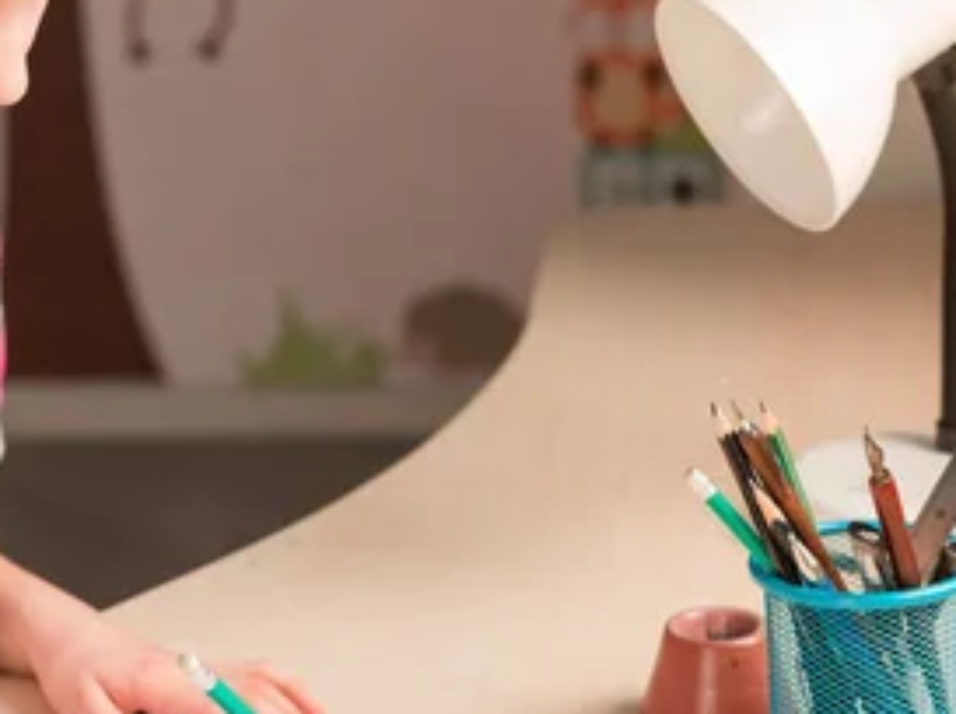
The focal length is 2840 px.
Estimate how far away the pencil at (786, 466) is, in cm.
120.0
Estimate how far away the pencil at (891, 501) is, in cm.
116.9
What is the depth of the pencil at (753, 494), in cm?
119.8
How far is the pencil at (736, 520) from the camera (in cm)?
120.1
